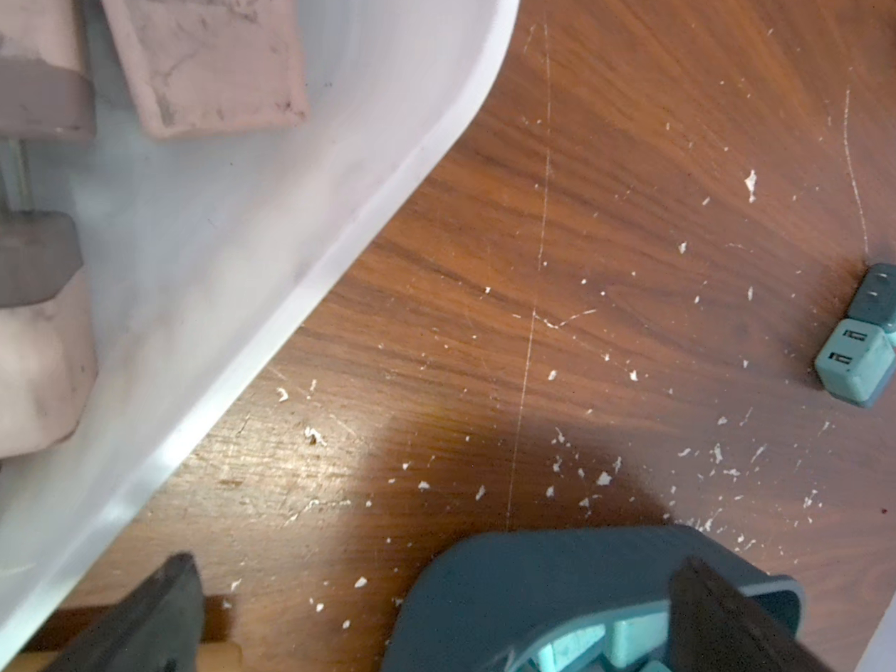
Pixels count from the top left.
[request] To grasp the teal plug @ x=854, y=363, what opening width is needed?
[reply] 5.0 centimetres
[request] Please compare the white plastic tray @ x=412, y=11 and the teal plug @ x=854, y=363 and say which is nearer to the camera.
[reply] the white plastic tray
